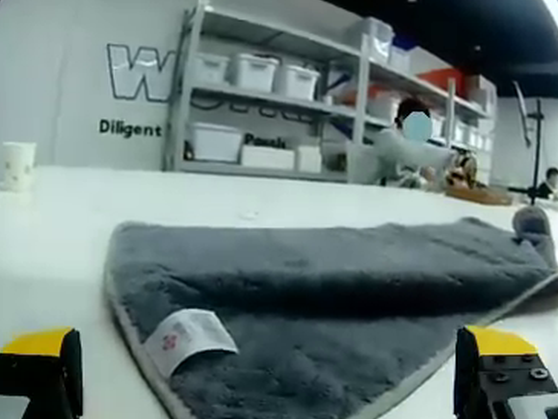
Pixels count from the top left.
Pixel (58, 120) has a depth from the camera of 2.05m.
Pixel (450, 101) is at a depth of 3.38m.
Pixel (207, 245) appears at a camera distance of 0.31m.
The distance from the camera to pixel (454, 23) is 3.02m.
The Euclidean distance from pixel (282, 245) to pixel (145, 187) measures 0.45m.
